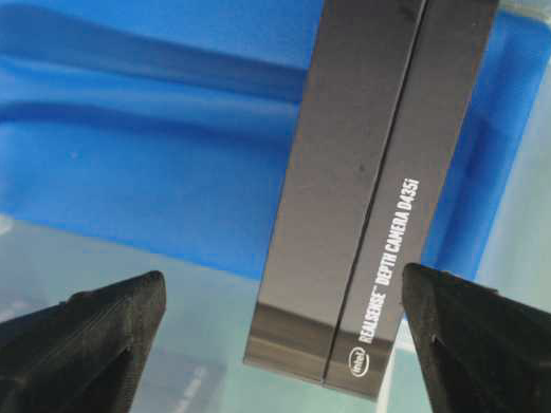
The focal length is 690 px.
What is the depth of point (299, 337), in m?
0.248
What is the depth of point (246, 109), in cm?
31.5
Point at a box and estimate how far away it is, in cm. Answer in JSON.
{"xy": [370, 180], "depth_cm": 22.6}
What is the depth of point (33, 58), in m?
0.331
